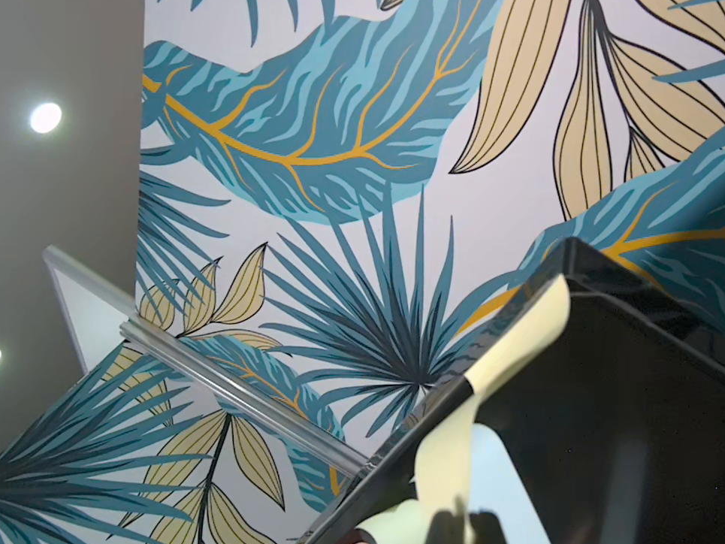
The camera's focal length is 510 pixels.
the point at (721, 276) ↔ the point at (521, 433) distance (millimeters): 405
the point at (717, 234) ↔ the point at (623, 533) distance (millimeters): 356
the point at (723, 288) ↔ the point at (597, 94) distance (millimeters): 221
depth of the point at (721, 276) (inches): 16.8
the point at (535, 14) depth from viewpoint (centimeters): 38.4
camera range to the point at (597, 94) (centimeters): 39.3
